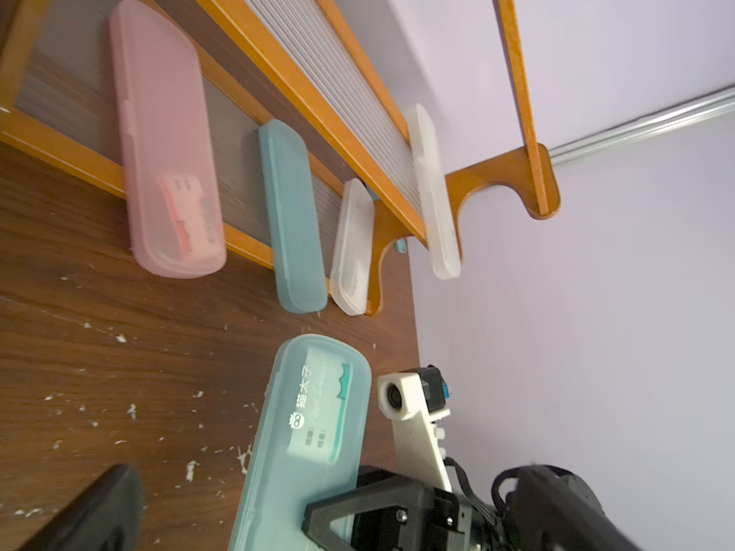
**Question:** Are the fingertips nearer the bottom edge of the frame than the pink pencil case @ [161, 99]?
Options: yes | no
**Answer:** yes

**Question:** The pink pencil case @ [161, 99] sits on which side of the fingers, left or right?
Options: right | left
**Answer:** left

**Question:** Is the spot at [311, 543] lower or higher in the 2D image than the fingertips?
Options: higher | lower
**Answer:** lower

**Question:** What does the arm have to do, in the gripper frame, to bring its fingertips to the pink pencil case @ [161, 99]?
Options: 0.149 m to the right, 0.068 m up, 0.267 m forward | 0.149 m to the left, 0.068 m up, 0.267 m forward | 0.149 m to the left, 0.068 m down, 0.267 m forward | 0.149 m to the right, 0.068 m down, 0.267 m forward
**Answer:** 0.149 m to the left, 0.068 m up, 0.267 m forward

